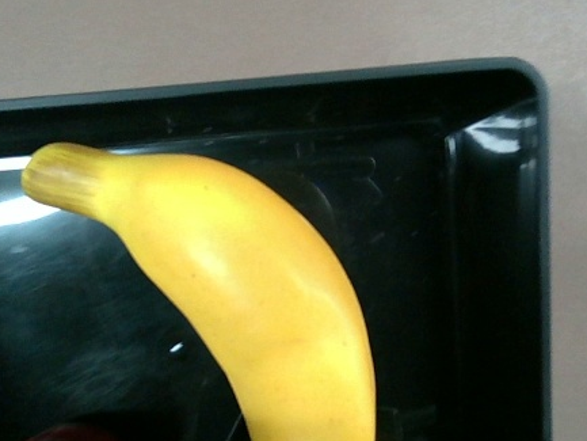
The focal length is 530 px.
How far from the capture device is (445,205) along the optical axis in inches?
10.47

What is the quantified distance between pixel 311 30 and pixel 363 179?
77 mm

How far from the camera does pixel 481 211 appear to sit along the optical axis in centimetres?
24.4

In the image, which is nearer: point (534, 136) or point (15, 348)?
point (534, 136)

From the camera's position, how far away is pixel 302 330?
0.406 ft

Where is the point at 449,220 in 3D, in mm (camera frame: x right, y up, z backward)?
(81, 0, -267)

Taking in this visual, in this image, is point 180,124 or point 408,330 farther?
point 408,330

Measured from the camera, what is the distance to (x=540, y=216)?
0.664ft

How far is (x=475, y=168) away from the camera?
0.248 metres

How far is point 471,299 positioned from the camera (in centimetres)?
26.2

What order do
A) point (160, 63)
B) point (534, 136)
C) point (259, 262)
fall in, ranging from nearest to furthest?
1. point (259, 262)
2. point (534, 136)
3. point (160, 63)

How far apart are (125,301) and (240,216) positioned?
0.585ft

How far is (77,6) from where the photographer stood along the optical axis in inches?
10.60

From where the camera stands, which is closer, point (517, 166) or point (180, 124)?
point (517, 166)

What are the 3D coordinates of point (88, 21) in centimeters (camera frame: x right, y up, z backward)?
(-9.7, 9.5, -27.0)

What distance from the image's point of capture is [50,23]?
0.271m

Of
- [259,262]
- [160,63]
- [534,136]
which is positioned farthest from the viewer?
[160,63]

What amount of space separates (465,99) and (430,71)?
0.228 feet

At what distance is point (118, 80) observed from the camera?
272mm

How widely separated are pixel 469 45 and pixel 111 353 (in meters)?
0.244

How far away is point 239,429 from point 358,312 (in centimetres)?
4.8

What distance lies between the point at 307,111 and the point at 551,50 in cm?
13.0

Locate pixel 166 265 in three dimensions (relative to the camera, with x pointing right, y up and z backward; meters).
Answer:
(-0.030, -0.011, -0.128)
